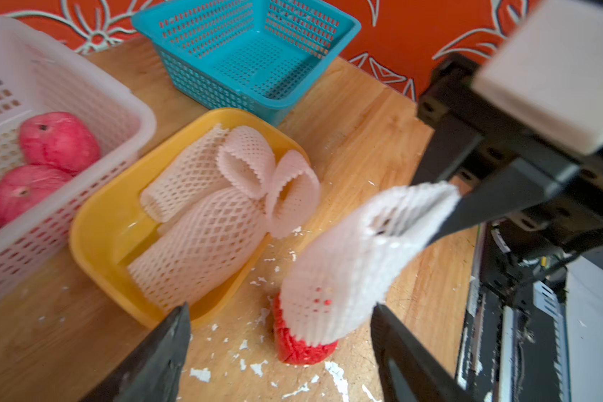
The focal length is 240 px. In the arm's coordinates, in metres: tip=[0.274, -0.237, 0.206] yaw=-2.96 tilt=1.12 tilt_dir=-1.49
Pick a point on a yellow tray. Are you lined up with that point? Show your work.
Yellow tray: pixel (101, 241)
Spot straight below the gripper: (246, 350)
Gap right in the picture ~ -0.156 m
Gap up in the picture ~ 0.085 m
Picture right, in the arm's axes = (cos(yaw), sin(yaw)) = (cos(-2.96), sin(-2.96)) = (-0.984, -0.181)
Picture up, in the arm's axes = (-sin(yaw), cos(yaw)) = (0.181, -0.984)
Move = gap right * picture right + gap up * picture up = -0.156 * (-0.984, -0.181) + 0.085 * (0.181, -0.984) = (0.169, -0.055) m
Goal = tip + move = (0.274, -0.237) + (0.169, -0.055) = (0.443, -0.292) m
Distance to move = sqrt(0.169**2 + (-0.055)**2) = 0.178 m
Lined up (within 0.02 m)? 0.178 >= 0.02, so no
